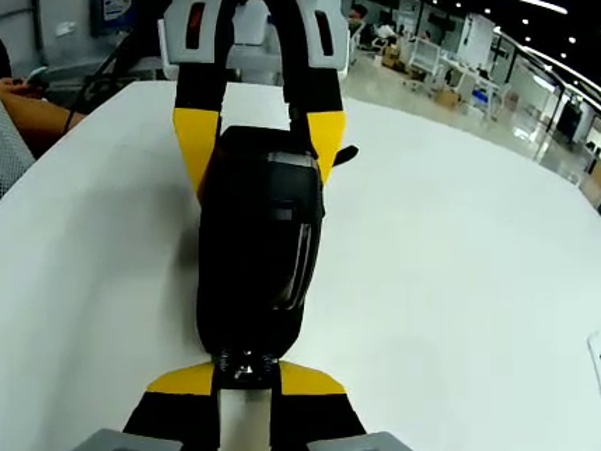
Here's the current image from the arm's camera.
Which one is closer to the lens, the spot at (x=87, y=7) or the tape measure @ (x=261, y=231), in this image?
tape measure @ (x=261, y=231)
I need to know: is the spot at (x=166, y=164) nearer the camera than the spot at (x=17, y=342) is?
No
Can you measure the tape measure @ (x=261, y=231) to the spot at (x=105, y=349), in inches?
4.0
